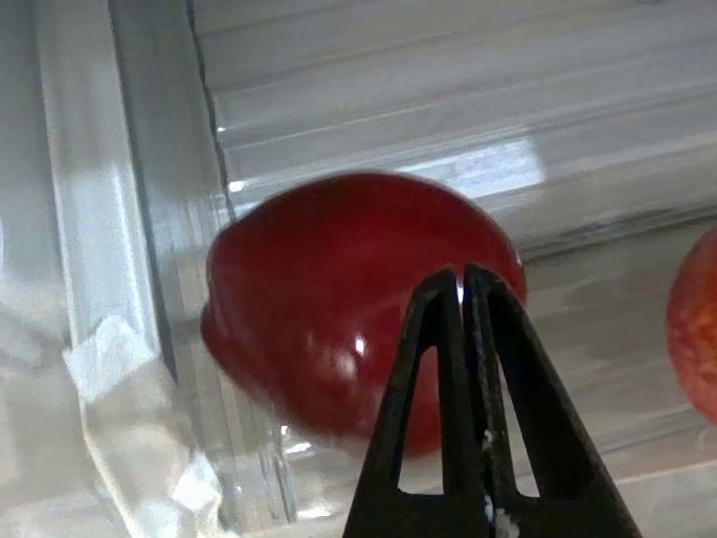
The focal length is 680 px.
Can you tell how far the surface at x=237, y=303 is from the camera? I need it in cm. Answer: about 17.5 centimeters
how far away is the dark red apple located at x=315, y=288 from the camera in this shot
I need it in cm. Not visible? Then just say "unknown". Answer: about 16.4 centimeters
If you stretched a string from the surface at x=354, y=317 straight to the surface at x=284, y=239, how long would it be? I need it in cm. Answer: about 2.8 centimeters
